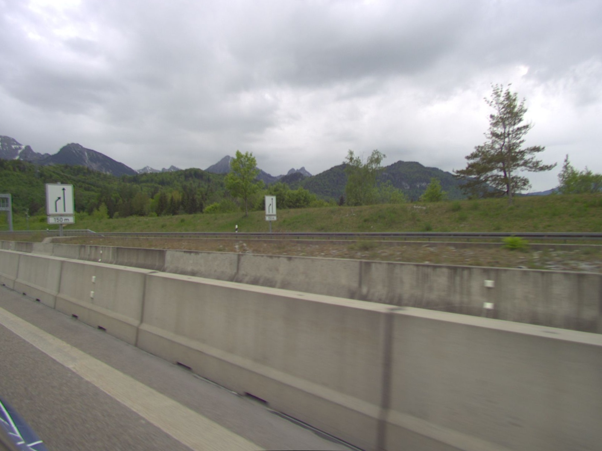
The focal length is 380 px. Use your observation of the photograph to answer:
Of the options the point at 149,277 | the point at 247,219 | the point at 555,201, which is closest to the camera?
the point at 149,277

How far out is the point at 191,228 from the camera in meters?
44.4

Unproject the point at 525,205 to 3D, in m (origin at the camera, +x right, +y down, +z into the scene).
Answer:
(14.32, -1.29, 23.96)

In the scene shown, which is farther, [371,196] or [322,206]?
[322,206]

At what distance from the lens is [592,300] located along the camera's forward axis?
4649mm

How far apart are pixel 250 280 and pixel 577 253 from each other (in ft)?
20.6

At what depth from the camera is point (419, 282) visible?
6.15 meters

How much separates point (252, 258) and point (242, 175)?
103 ft

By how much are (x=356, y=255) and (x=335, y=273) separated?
61 centimetres

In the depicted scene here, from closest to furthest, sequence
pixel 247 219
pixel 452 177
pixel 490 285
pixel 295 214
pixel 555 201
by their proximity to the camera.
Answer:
pixel 490 285
pixel 555 201
pixel 452 177
pixel 295 214
pixel 247 219

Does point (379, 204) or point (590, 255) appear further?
point (379, 204)

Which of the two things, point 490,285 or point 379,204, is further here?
point 379,204

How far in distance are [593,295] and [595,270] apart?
31 cm

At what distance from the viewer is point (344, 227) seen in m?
29.5

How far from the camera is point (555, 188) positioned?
27622mm

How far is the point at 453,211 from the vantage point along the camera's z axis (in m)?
26.5

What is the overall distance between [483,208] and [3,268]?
25401 millimetres

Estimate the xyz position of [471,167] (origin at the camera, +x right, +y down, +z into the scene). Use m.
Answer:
(14.51, -4.83, 31.89)

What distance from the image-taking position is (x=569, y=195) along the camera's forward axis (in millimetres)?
23848

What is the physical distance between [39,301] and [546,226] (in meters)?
22.9

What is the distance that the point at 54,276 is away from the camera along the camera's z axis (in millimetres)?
7329

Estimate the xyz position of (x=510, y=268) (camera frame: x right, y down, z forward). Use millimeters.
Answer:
(2966, 592, 5326)

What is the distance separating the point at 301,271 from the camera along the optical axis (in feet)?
25.8
